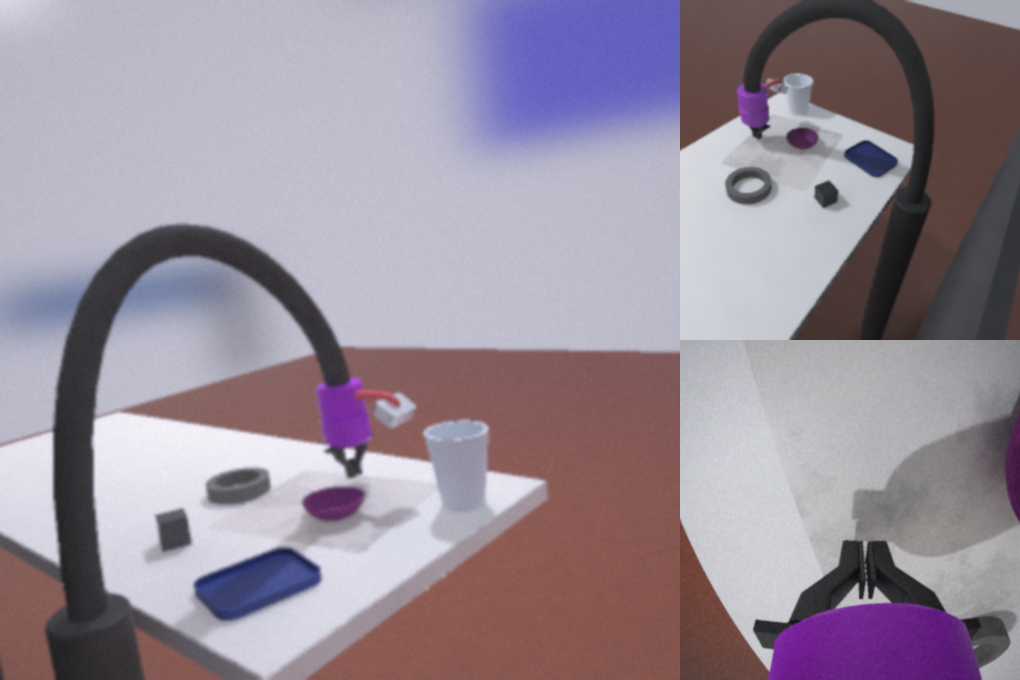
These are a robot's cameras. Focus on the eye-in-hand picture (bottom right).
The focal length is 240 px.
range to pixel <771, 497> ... 13.2 cm
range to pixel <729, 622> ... 150.1 cm
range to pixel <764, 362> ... 9.3 cm
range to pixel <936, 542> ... 14.7 cm
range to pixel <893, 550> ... 15.1 cm
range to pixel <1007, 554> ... 15.5 cm
